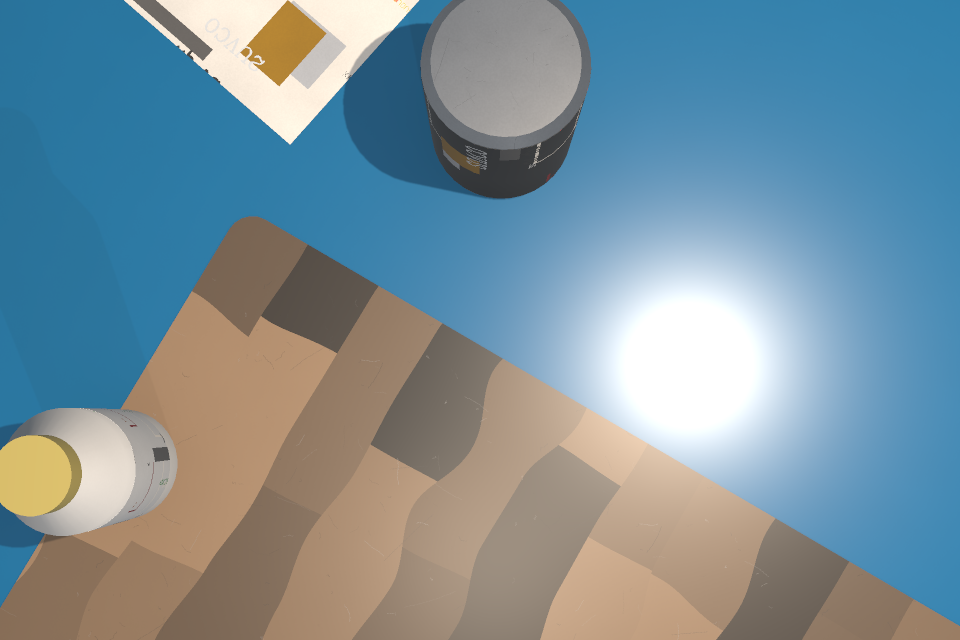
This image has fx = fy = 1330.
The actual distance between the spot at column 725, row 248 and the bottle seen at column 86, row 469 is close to 30 centimeters.
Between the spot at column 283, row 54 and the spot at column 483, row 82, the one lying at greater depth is the spot at column 283, row 54.
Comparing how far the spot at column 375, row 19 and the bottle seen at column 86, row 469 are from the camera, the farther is the spot at column 375, row 19.
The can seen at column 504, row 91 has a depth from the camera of 51 centimeters.
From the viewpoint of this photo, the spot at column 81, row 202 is 63 centimeters away.
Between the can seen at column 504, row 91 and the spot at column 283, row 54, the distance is 17 centimeters.
